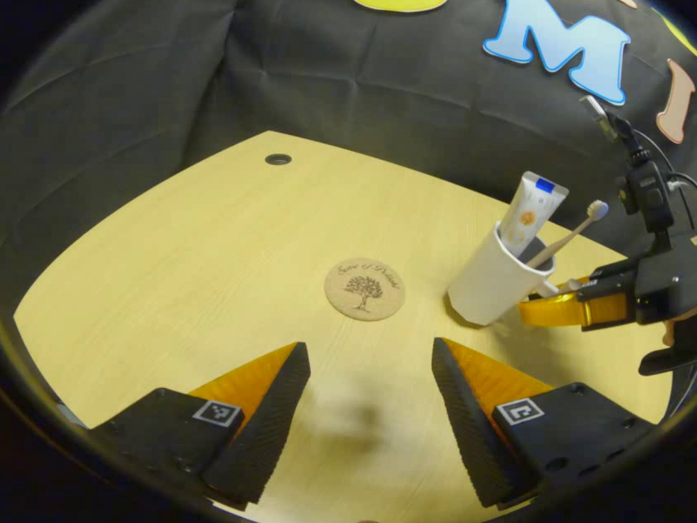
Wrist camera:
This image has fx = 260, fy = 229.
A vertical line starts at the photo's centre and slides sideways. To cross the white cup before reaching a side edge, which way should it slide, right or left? right
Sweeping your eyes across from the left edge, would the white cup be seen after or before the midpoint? after
